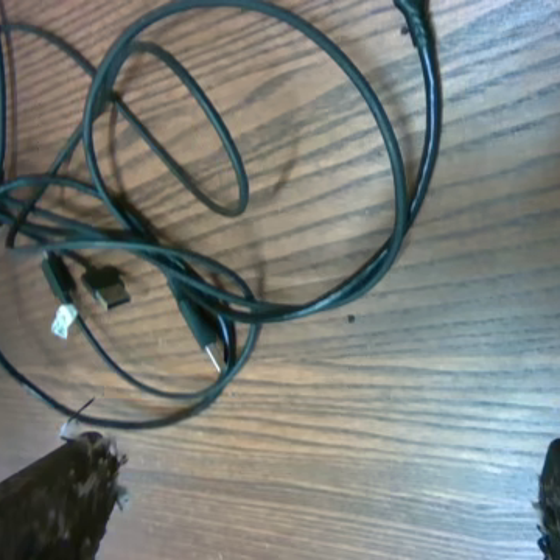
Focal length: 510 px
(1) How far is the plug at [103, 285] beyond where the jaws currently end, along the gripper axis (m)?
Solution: 0.159 m
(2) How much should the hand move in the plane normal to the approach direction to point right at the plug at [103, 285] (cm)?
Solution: left: 12.0 cm; down: 3.9 cm
